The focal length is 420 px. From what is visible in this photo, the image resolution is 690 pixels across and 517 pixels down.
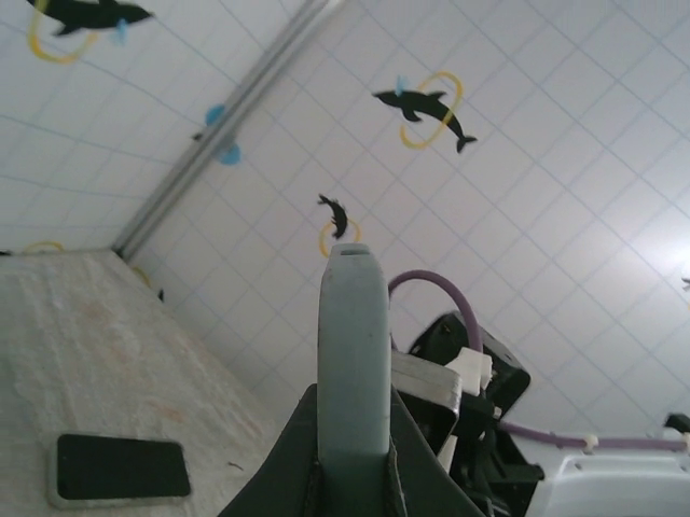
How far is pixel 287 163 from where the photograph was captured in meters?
0.760

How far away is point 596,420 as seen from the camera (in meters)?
0.712

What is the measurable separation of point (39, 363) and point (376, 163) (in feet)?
1.834

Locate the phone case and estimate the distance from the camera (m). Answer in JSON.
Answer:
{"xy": [353, 323], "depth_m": 0.069}

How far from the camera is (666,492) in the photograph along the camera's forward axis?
1.076ft

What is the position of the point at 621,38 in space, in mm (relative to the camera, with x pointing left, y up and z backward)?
(-439, 352, -661)

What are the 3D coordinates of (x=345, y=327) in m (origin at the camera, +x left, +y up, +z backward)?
(0.000, -0.011, -0.069)

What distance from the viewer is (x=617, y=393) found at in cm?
70.4

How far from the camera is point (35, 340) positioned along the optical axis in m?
0.493

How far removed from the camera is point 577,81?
2.218 ft

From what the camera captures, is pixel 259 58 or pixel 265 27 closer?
pixel 265 27

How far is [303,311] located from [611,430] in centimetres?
56.8

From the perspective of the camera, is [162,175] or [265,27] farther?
[162,175]

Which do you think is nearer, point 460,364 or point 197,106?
point 460,364

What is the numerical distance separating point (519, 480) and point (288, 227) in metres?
0.567

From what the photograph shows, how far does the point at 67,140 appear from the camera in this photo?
0.527m

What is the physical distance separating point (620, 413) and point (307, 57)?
811mm

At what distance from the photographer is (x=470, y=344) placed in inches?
10.43
